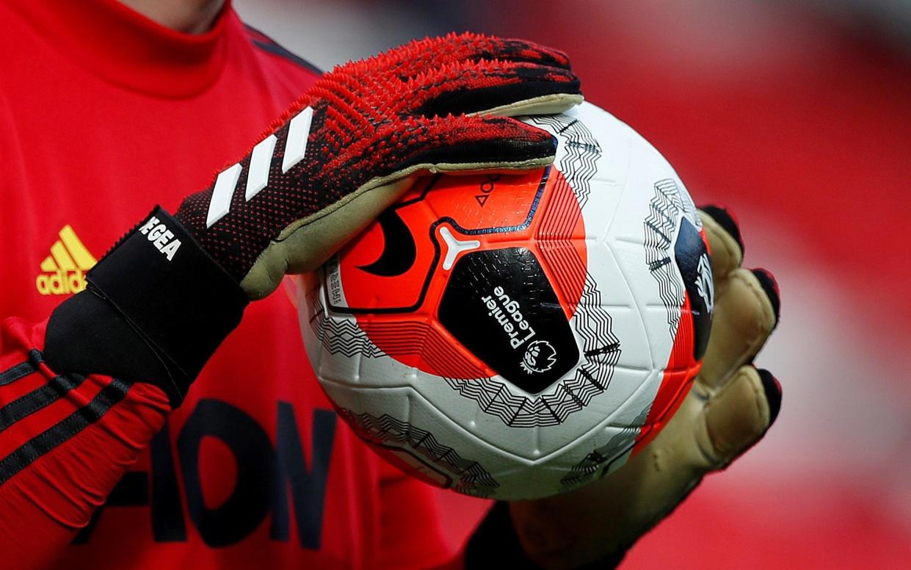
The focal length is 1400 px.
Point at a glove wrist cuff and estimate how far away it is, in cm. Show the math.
Position in the image: (170, 295)
Edge pixels: (132, 230), (207, 359)
Span in the image = √((207 − 132)² + (359 − 230)²) = 149 px
Physical span ≈ 7.9 cm
Depth = focal length × physical span / span in the image = 1400 × 7.9 / 149 = 74.2 cm
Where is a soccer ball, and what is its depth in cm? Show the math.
Position in the image: (520, 314)
Edge pixels: (338, 410), (699, 219)
Span in the image = √((699 − 338)² + (410 − 219)²) = 408 px
Physical span ≈ 22.0 cm
Depth = focal length × physical span / span in the image = 1400 × 22.0 / 408 = 75.5 cm
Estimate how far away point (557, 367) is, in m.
0.74
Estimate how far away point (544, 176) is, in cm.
75.8
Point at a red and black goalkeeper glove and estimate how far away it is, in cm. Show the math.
Position in the image: (305, 198)
Edge pixels: (49, 362), (545, 48)
Span in the image = √((545 − 49)² + (362 − 48)²) = 587 px
Physical span ≈ 31.0 cm
Depth = focal length × physical span / span in the image = 1400 × 31.0 / 587 = 73.9 cm
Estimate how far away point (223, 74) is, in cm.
99.5
